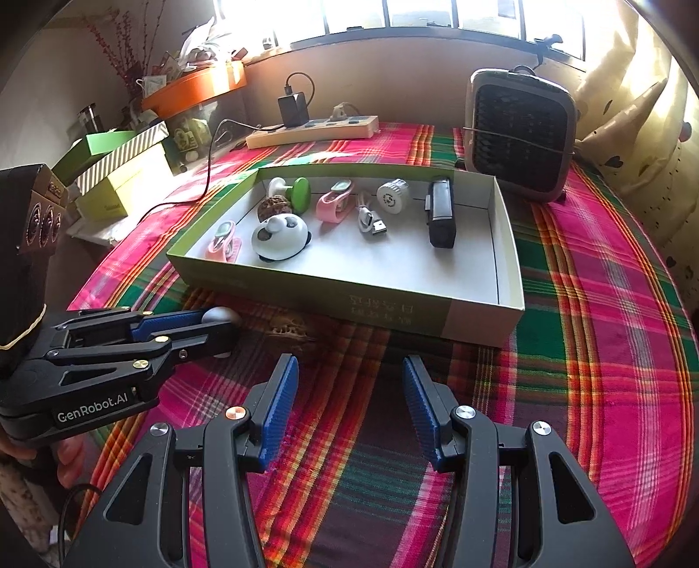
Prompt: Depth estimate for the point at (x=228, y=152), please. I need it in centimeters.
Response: approximately 48.9 cm

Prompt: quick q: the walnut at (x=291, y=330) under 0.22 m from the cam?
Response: yep

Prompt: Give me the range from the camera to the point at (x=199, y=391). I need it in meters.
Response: approximately 0.138 m

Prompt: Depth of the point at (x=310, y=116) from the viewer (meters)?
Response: approximately 0.536 m

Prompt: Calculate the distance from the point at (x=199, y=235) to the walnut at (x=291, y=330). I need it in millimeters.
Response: approximately 141 mm

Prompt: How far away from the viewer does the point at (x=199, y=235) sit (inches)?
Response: approximately 8.0 in

